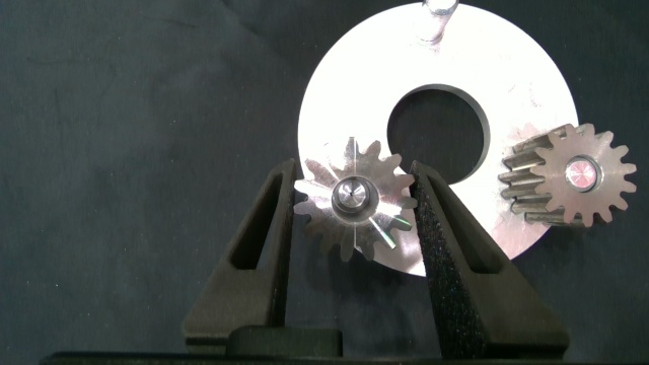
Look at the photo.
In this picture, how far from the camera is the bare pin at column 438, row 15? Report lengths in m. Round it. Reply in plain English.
The estimated depth of the bare pin at column 438, row 15 from the camera is 0.14 metres.
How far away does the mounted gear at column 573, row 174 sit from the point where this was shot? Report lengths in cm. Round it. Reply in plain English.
The mounted gear at column 573, row 174 has a depth from the camera of 13 centimetres.
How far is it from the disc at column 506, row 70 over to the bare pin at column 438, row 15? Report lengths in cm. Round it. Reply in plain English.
The distance from the disc at column 506, row 70 to the bare pin at column 438, row 15 is 5 centimetres.
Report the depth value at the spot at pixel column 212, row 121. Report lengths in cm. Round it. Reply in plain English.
The spot at pixel column 212, row 121 appears at a camera distance of 17 centimetres.
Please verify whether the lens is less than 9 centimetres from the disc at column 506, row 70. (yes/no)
no
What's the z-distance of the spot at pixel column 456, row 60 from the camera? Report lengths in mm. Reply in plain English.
The camera sees the spot at pixel column 456, row 60 at a depth of 159 millimetres.
